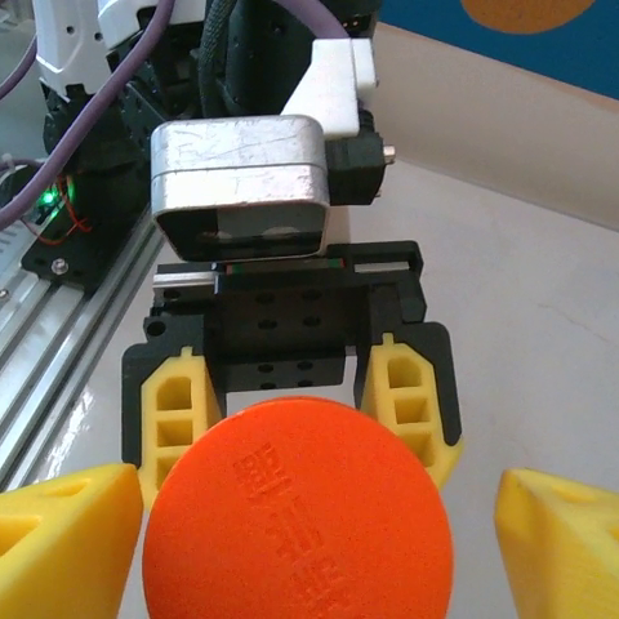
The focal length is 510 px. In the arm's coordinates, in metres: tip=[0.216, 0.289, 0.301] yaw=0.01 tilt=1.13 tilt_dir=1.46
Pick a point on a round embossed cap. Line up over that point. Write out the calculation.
Round embossed cap: pixel (295, 516)
Spot straight below the gripper: (319, 490)
Offset right in the image ≈ -0.007 m
Offset up in the image ≈ -0.009 m
Image right, in the arm's axes = (cos(yaw), sin(yaw)) = (cos(0.01), sin(0.01)) = (1.000, 0.010)
Image up, in the arm's axes = (-sin(yaw), cos(yaw)) = (-0.010, 1.000)
Move = offset right · image right + offset up · image up = -0.007 · (1.000, 0.010) + (-0.009) · (-0.010, 1.000) = (-0.007, -0.009) m
Goal = tip + move = (0.216, 0.289) + (-0.007, -0.009) = (0.209, 0.280) m
Length of the move = √((-0.007)² + (-0.009)²) = 0.011 m
Lined up to begin with (within 0.02 m)? 0.011 < 0.02, so yes
